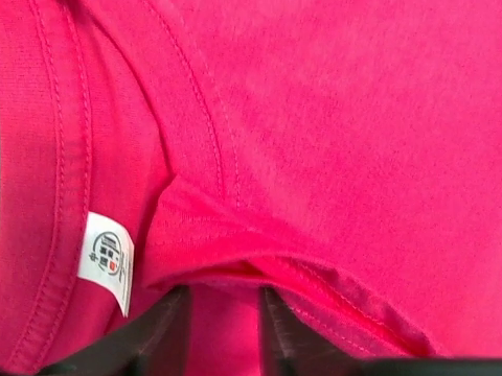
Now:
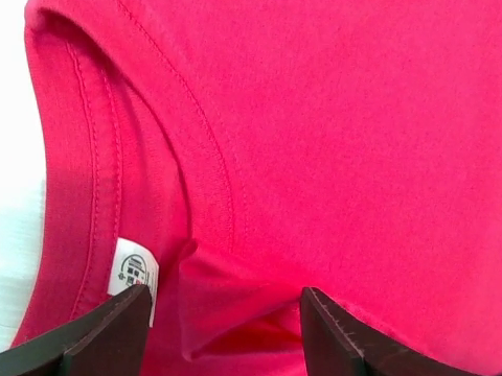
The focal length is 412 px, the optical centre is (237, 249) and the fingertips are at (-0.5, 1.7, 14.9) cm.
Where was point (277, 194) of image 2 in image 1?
[274, 163]
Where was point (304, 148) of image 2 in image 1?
[306, 110]
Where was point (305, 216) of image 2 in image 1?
[306, 189]
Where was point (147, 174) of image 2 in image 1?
[122, 137]
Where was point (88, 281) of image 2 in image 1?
[54, 262]
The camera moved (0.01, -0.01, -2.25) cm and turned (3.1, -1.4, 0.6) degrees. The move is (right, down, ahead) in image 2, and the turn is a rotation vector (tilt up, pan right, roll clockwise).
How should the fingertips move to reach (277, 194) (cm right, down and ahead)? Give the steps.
Match in image 1: (274, 163)
Lens distortion: small
With the camera's turn undone = (274, 163) rotated by (-3.1, 1.4, -0.6) degrees = (283, 185)
Shift in y = 185 - 194 = -9 px, too small to triangulate
Estimated depth ≈ 18.0 cm
Right of the camera = (x - centre x) × depth / focal length = (277 - 237) × 18.0 / 412 = 1.7 cm
Down from the camera = (y - centre y) × depth / focal length = (194 - 249) × 18.0 / 412 = -2.4 cm
Offset = (right, down, depth) - fingertips = (1.7, -2.4, 18.0) - (-0.5, 1.7, 14.9) = (2.2, -4.1, 3.1) cm
Between the fingers? no
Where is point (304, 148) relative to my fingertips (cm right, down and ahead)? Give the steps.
Match in image 1: (306, 110)
Lens distortion: small
With the camera's turn undone = (306, 110) rotated by (-3.1, 1.4, -0.6) degrees = (314, 133)
Shift in y = 133 - 148 = -15 px
Pixels from centre = 133 - 249 = -116 px
Depth = (focal length × move down - pixels from centre × move ahead) / shift = (412 × (-0.01) - (-116) × (-2.25)) / (-15) = (-4.12 - 261) / (-15) = -265.12 / (-15) = 17.7 cm
Right of the camera = (x - centre x) × depth / focal length = (304 - 237) × 17.7 / 412 = 2.9 cm
Down from the camera = (y - centre y) × depth / focal length = (148 - 249) × 17.7 / 412 = -4.3 cm
Offset = (right, down, depth) - fingertips = (2.9, -4.3, 17.7) - (-0.5, 1.7, 14.9) = (3.4, -6.0, 2.8) cm
Between the fingers? no
